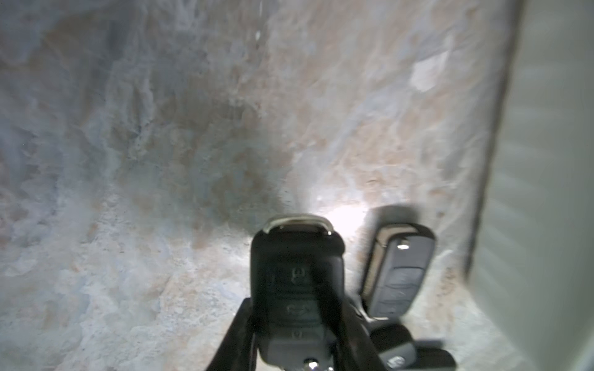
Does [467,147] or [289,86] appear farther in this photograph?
[467,147]

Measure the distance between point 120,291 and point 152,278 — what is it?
0.76 inches

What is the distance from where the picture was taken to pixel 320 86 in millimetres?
87

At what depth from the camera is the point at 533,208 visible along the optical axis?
10.1cm

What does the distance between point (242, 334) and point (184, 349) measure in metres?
0.101

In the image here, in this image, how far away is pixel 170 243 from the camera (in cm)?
10.6

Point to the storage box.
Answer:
(546, 192)

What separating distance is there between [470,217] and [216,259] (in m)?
0.149

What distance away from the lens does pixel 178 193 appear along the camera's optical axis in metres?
0.097

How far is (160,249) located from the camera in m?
0.107

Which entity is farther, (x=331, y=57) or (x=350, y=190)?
(x=350, y=190)

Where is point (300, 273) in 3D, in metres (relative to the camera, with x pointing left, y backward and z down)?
(-0.002, -0.072, 0.028)

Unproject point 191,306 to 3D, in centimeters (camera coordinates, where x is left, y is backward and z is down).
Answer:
(6.1, -12.4, 6.6)

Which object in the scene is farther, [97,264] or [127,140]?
[97,264]

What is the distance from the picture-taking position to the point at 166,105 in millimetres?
83

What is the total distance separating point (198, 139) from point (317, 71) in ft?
0.185

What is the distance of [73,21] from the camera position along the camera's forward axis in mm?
70

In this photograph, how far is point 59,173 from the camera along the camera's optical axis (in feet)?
0.287
